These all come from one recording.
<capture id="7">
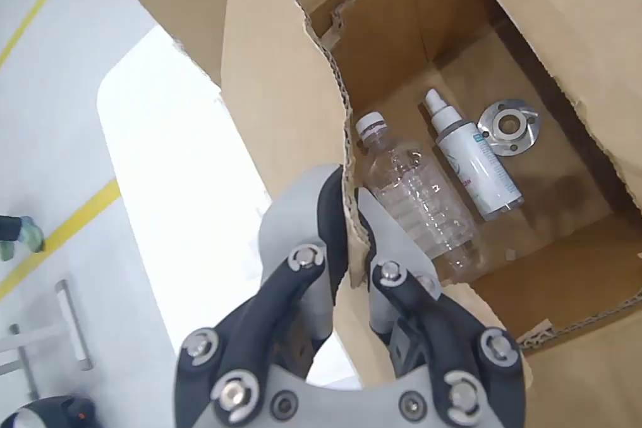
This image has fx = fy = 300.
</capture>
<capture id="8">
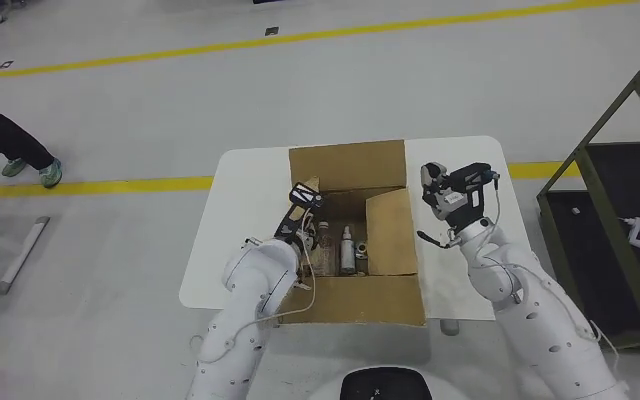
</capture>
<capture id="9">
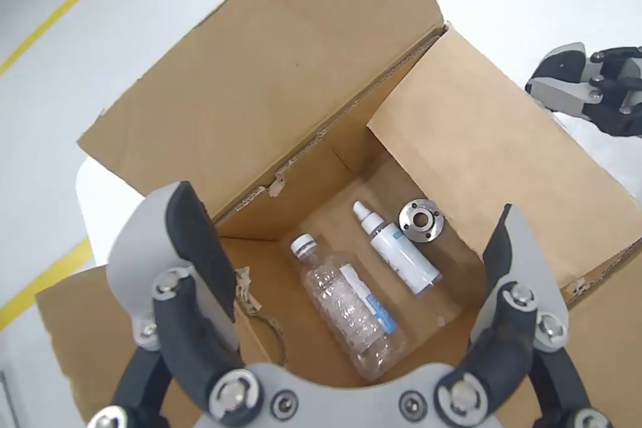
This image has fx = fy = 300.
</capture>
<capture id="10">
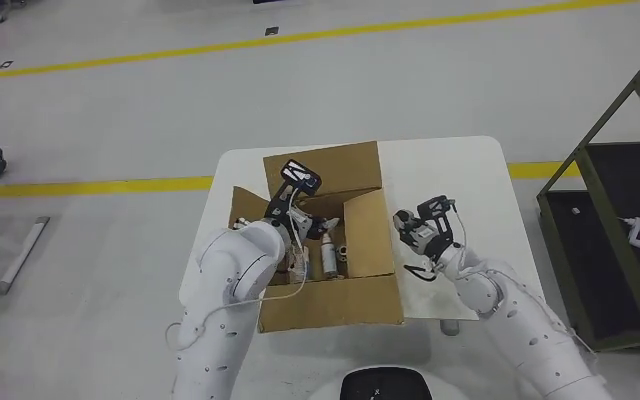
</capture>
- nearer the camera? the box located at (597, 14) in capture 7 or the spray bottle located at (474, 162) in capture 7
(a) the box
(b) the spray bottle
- a
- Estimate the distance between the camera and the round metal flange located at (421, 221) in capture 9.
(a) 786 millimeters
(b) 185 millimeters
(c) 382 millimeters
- c
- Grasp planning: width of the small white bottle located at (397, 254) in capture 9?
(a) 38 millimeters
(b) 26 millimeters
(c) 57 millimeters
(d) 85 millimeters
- a
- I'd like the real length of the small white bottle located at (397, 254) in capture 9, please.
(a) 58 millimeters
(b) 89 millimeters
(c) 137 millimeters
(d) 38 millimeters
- c
